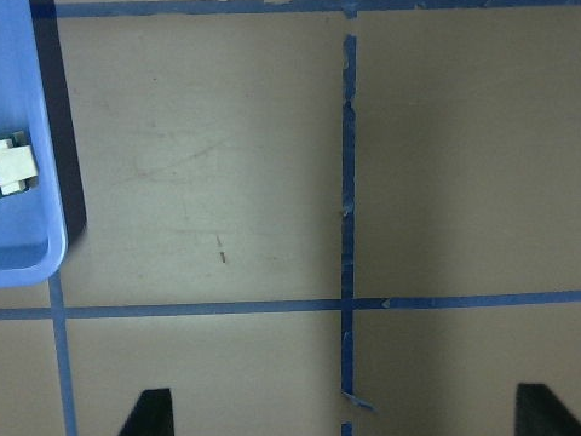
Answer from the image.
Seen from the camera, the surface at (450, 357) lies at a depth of 0.488 m.
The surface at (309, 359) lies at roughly 0.487 m from the camera.
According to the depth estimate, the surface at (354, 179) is 0.446 m from the camera.
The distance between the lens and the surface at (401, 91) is 0.428 m.
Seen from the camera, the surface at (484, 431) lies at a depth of 0.508 m.
